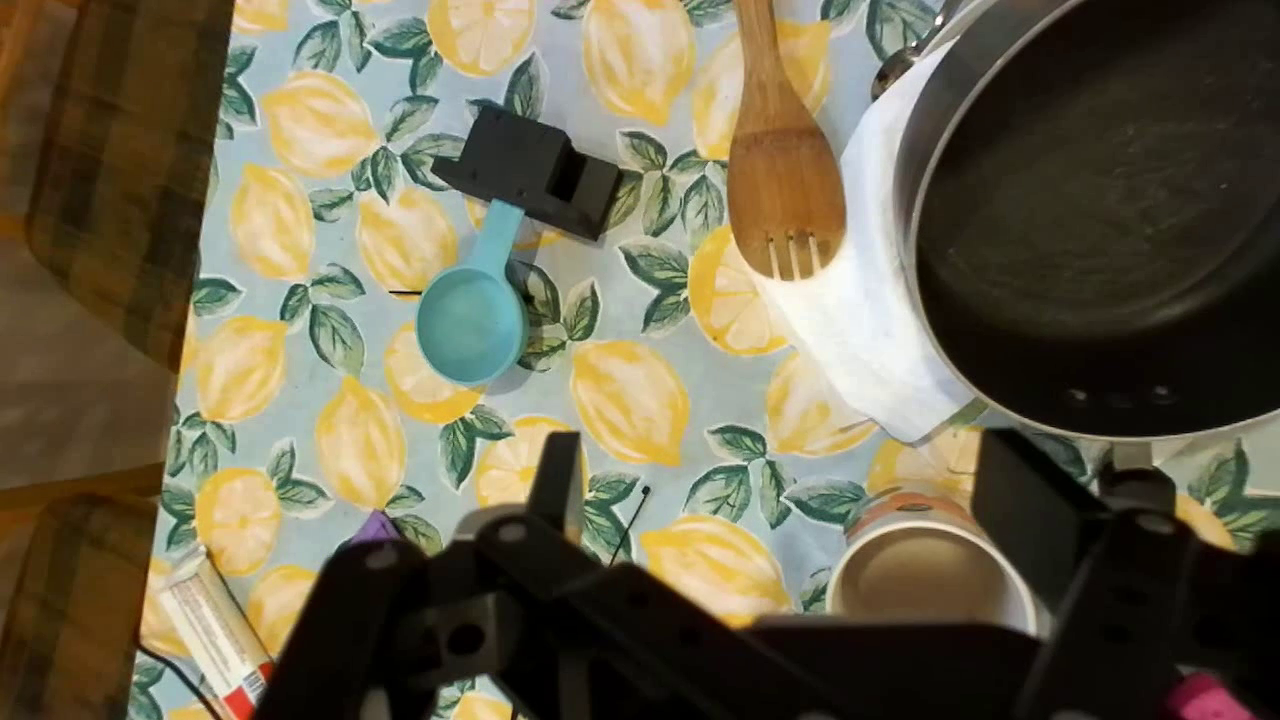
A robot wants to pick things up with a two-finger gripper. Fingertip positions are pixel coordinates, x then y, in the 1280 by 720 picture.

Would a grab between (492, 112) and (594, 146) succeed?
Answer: No

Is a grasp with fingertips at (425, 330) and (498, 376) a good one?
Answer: No

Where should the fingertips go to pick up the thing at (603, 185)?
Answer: [[468, 225], [546, 266]]

